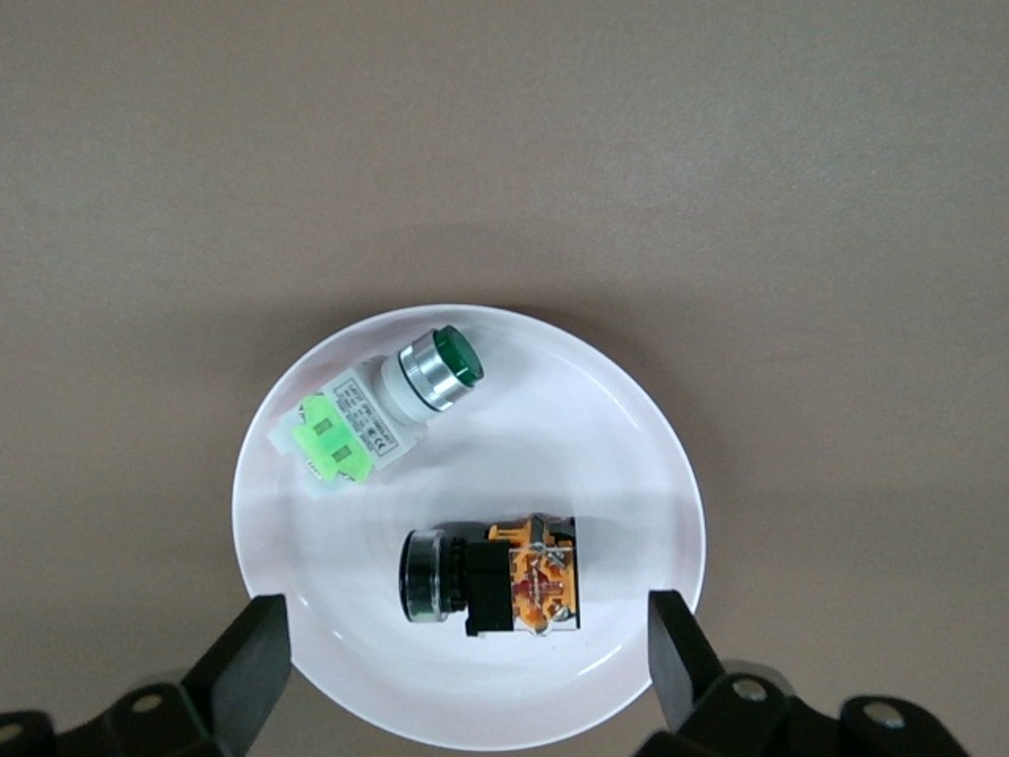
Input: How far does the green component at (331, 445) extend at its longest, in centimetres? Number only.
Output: 3.4
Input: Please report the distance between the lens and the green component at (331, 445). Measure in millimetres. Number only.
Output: 220
